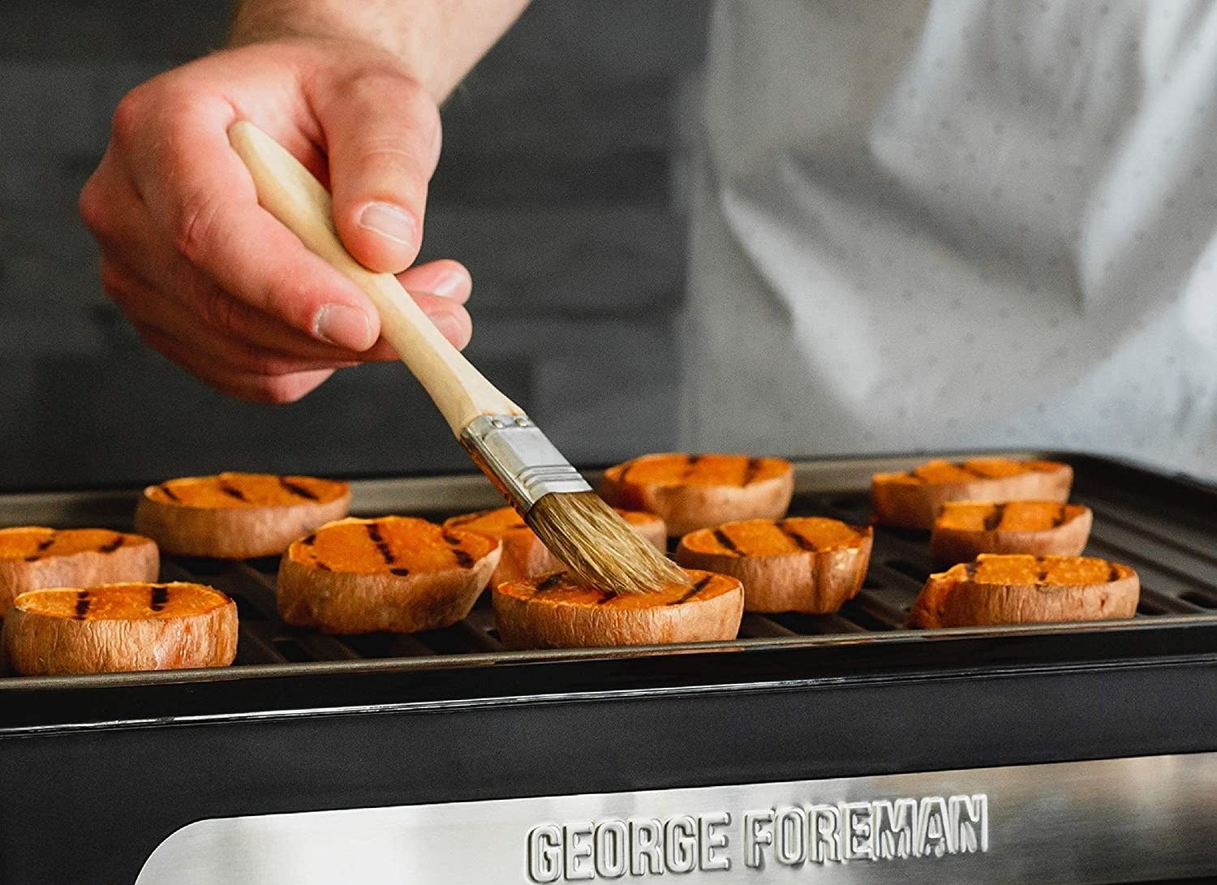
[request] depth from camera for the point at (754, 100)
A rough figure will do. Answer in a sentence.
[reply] I'd estimate 40 in.
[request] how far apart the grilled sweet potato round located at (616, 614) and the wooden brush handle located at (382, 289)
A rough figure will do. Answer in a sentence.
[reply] It's about 5 in.
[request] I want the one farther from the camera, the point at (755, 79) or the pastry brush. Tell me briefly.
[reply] Probably the point at (755, 79).
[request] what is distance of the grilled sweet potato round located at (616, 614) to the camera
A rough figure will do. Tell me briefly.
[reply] About 25 in from the camera.
